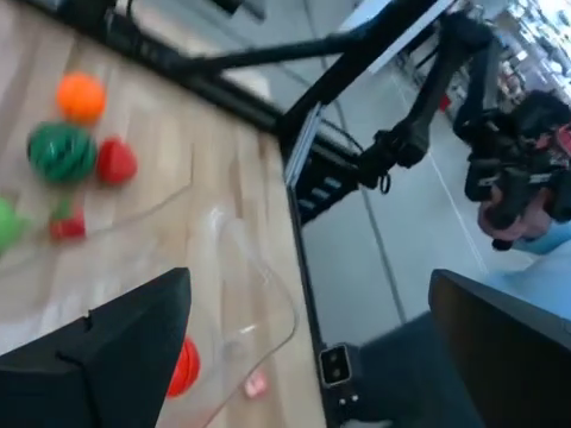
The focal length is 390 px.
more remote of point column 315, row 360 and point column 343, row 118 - Point column 343, row 118
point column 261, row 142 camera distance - 69.1 cm
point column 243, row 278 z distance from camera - 49.3 cm
